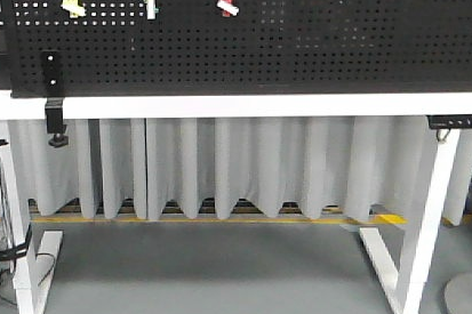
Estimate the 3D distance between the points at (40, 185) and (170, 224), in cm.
47.6
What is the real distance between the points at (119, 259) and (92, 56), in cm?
105.5
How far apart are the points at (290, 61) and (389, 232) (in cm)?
122.4
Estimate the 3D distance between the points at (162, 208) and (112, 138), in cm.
31.0
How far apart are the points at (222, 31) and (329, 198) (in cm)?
125.1
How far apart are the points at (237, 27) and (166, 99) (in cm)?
18.1
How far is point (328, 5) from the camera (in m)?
0.943
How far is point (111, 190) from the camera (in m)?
1.903
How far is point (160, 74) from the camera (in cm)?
99.1
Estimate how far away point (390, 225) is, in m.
1.970
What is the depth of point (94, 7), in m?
0.935
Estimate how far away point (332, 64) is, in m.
0.982
